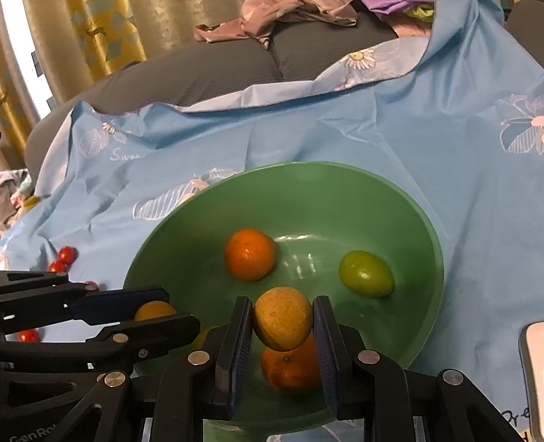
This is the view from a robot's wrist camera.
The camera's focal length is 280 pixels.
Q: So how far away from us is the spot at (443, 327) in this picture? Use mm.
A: 172 millimetres
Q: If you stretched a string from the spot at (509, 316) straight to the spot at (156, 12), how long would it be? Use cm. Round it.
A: 118 centimetres
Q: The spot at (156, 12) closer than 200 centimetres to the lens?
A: yep
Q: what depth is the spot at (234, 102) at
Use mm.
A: 534 millimetres
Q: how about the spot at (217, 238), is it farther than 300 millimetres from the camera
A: nope
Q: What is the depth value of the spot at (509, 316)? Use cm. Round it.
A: 16 centimetres
